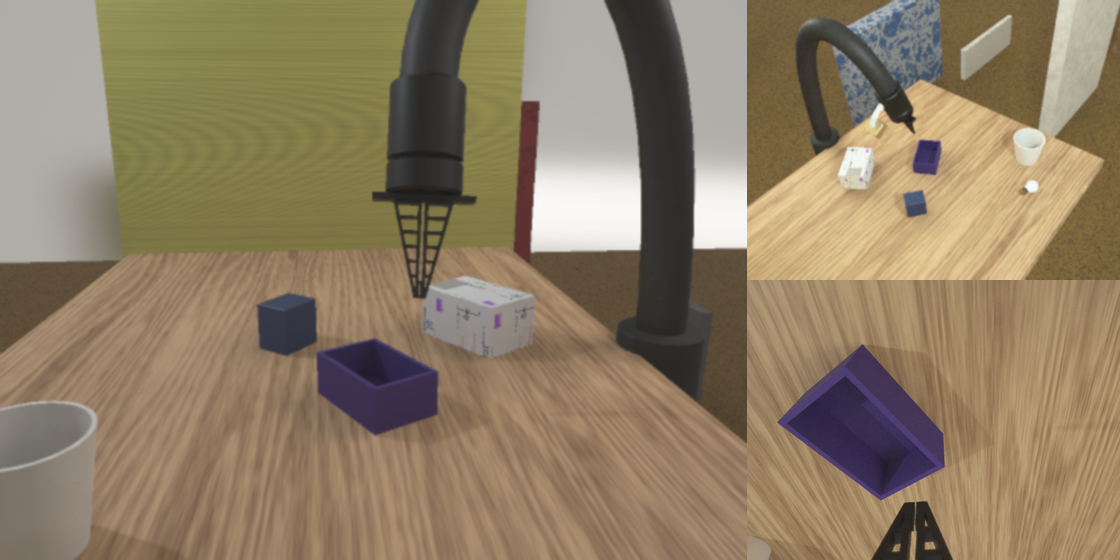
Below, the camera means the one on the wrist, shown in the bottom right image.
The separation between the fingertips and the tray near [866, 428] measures 10.9 cm.
